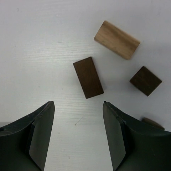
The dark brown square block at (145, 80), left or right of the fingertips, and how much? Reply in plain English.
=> Roughly 97 millimetres right for the dark brown square block at (145, 80).
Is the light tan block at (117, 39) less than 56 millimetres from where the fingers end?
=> Nope
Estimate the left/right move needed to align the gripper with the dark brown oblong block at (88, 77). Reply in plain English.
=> Approximately 15 millimetres right.
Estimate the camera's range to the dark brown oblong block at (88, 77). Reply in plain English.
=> Maybe 214 millimetres.
